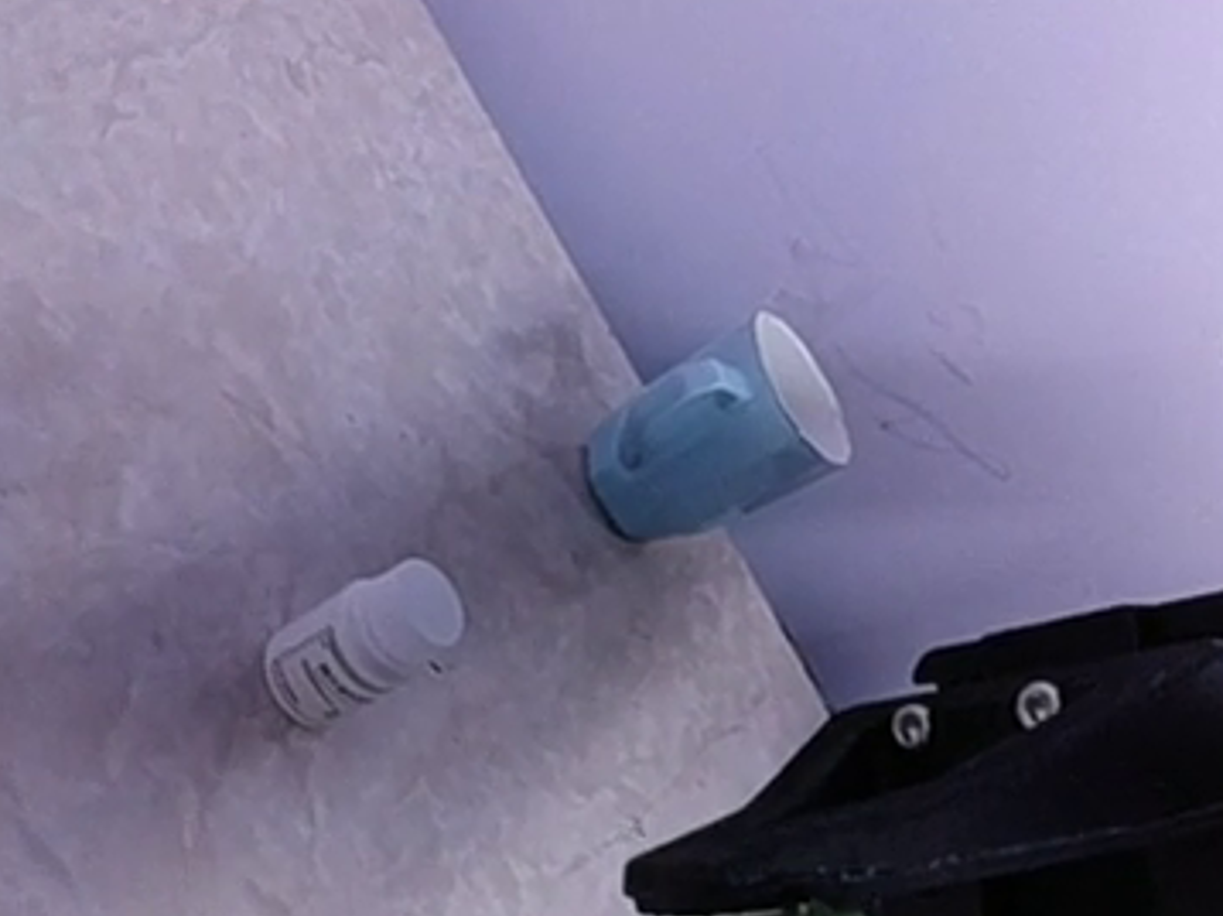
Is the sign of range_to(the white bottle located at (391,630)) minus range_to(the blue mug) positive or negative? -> Negative
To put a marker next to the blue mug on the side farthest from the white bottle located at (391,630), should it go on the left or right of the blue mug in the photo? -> Right
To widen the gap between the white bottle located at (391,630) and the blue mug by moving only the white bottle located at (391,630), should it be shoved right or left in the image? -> Left
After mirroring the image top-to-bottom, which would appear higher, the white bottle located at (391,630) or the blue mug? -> The white bottle
